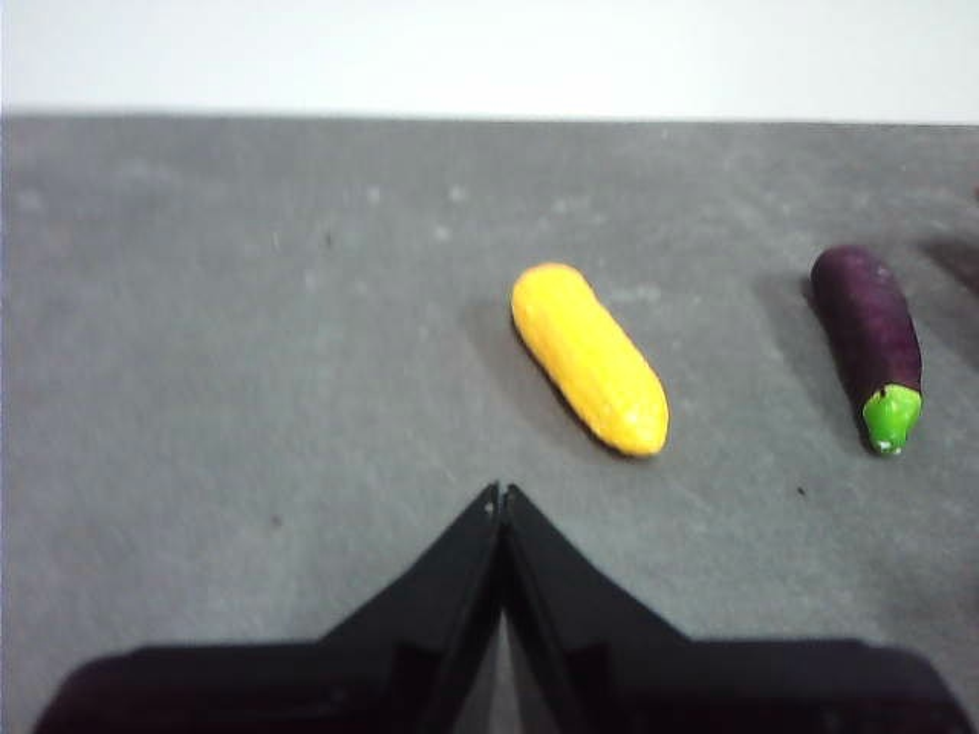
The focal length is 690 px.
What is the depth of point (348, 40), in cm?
63.8
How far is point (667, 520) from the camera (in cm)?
28.4
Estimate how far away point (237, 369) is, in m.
0.345
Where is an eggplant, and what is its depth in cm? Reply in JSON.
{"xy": [871, 346], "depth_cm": 35.0}
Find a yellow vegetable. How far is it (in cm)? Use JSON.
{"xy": [589, 357], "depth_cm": 31.7}
